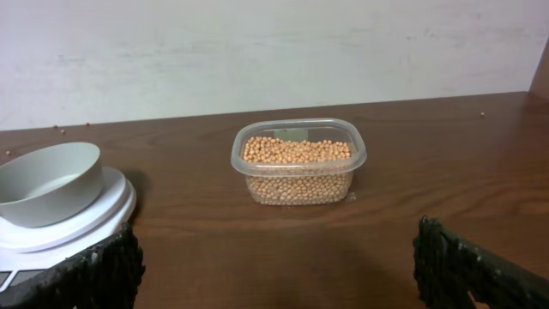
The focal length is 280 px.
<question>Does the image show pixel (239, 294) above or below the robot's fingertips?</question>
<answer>Below.</answer>
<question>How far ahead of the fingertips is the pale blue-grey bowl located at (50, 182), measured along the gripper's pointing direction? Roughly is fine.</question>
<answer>Approximately 23 centimetres.</answer>
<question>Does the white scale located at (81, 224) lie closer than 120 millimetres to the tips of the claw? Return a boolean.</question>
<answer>False</answer>
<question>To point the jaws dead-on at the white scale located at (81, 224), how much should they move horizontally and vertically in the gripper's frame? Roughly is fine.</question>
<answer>Left by 21 centimetres, down by 13 centimetres.</answer>
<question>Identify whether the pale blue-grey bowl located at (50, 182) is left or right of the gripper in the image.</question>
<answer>left</answer>
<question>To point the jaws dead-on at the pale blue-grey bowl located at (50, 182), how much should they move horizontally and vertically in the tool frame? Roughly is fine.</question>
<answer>Left by 29 centimetres, down by 11 centimetres.</answer>
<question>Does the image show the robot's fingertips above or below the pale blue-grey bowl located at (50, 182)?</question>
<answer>Below.</answer>
